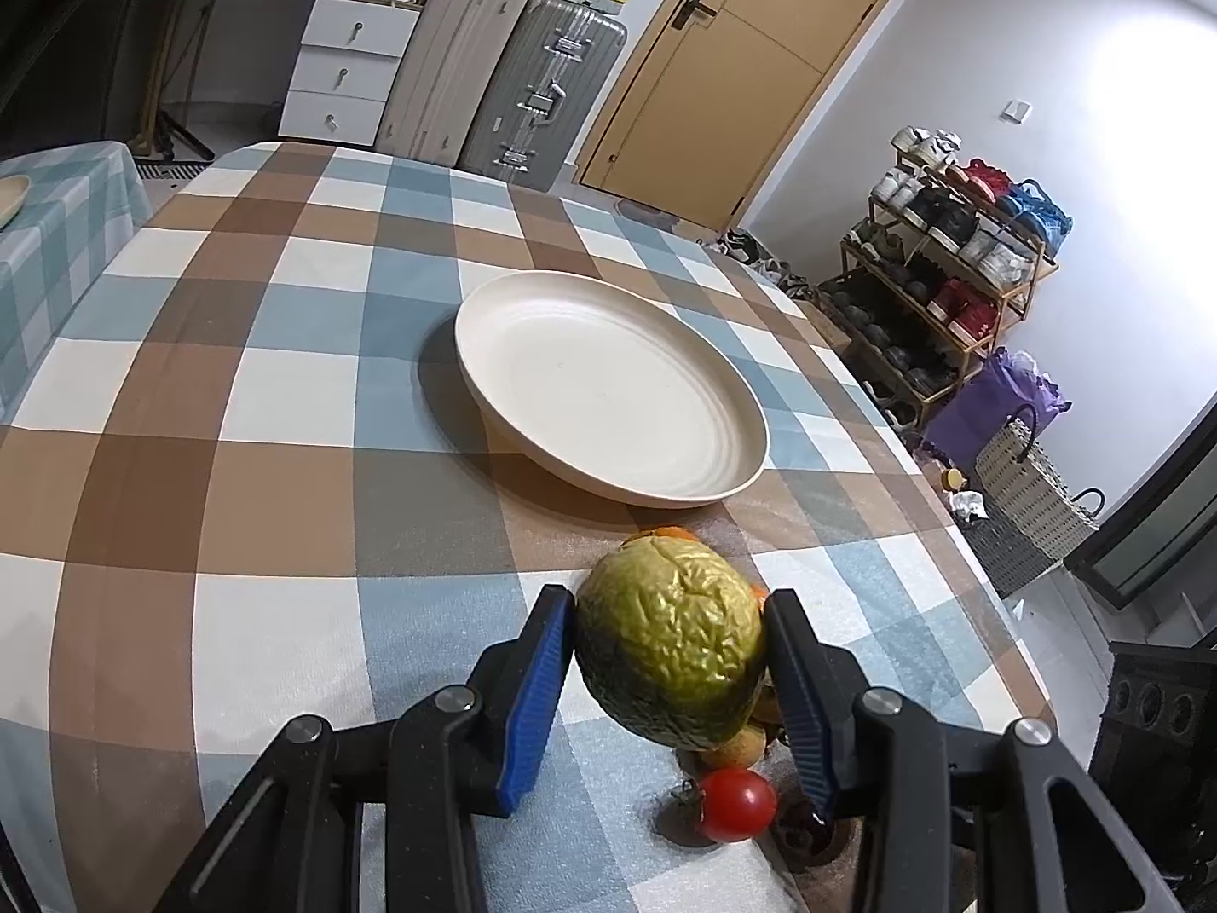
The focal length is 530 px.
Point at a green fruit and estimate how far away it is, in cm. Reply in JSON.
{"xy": [670, 623], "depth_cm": 10.9}
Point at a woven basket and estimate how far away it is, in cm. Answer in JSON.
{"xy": [1015, 473], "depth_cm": 113.5}
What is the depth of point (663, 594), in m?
0.113
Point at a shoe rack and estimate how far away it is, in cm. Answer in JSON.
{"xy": [1015, 304], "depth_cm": 158.3}
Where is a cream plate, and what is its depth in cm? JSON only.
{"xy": [608, 389], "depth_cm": 36.4}
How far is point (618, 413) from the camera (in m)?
0.352
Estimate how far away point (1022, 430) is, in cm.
117.5
